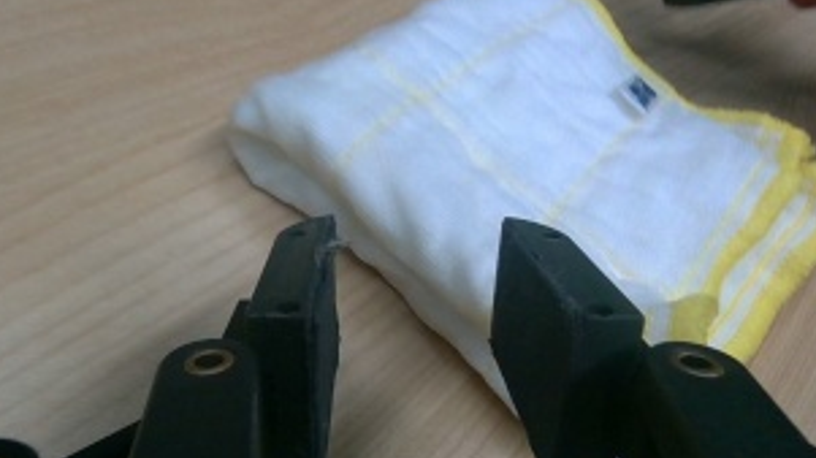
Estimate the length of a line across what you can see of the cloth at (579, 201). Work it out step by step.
Actual size ≈ 13.1 cm
Edges: (380, 30), (754, 352)
Apparent size = √((754 - 380)² + (352 - 30)²) = 494 px
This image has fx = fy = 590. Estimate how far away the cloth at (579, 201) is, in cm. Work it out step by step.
Distance = focal length · actual size / apparent size = 590 · 13.1 / 494 = 15.6 cm
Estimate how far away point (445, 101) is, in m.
0.158
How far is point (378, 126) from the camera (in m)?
0.146
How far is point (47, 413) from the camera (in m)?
0.114
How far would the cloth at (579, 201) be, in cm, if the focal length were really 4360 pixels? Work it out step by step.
Distance = focal length · actual size / apparent size = 4360 · 13.1 / 494 = 115.6 cm
